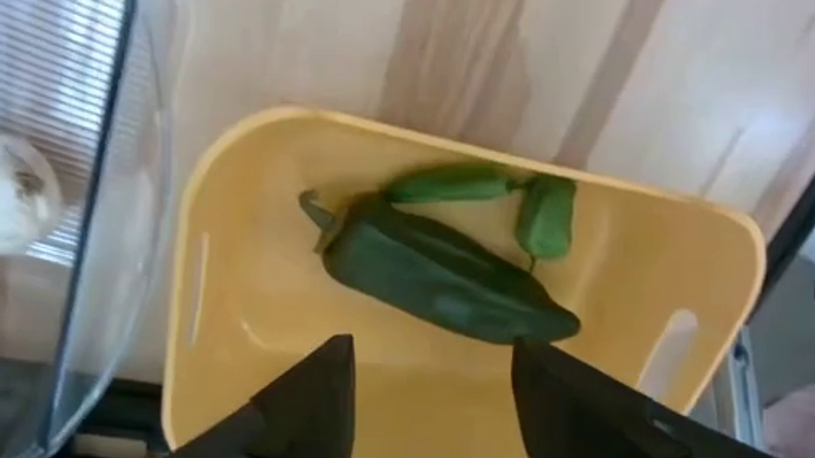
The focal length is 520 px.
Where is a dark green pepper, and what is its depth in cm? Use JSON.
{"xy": [398, 255], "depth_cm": 21.3}
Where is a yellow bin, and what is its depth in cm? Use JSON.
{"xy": [656, 279], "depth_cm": 23.2}
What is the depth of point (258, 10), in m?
0.196
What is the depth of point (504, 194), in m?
0.237
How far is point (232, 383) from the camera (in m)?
0.228
